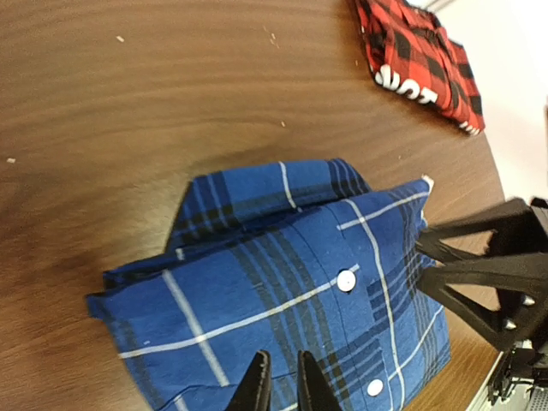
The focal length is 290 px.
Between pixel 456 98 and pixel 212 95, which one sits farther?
pixel 456 98

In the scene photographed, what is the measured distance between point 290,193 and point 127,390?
6.90 inches

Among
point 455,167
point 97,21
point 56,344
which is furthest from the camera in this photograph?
point 455,167

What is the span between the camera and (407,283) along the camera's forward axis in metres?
0.208

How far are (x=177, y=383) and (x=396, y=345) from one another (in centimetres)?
15.6

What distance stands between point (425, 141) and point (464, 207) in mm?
121

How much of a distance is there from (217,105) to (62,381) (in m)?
0.223

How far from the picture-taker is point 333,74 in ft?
0.900

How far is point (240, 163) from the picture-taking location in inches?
8.20

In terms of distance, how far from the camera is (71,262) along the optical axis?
0.142 meters

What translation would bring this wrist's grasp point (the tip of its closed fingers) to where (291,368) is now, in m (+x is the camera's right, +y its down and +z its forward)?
(0.005, 0.037, 0.059)

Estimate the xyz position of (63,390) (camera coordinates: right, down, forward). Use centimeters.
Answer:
(-13.6, 11.1, 12.2)

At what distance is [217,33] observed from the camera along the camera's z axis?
0.216 m

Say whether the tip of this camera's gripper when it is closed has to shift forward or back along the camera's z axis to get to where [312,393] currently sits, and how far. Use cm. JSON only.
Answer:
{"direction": "back", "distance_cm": 2.8}

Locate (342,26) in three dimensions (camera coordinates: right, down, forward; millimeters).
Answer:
(76, -233, 302)

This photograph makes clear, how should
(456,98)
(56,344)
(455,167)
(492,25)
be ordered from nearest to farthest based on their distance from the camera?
1. (56,344)
2. (456,98)
3. (455,167)
4. (492,25)

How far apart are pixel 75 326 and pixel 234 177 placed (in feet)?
0.459

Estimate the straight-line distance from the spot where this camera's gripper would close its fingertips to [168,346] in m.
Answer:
0.071

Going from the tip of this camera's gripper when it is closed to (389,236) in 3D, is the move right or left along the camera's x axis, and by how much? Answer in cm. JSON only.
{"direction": "right", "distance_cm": 7.8}

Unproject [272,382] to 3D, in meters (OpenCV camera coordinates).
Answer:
(-0.005, 0.096, 0.146)

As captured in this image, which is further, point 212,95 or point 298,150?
point 298,150

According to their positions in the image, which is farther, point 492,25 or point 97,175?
point 492,25

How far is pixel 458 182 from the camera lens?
0.368 metres

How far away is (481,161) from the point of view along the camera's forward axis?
0.436 m

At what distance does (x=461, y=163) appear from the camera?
1.263 feet

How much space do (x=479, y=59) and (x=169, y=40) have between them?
0.630 meters

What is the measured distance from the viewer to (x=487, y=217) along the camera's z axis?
0.481 feet
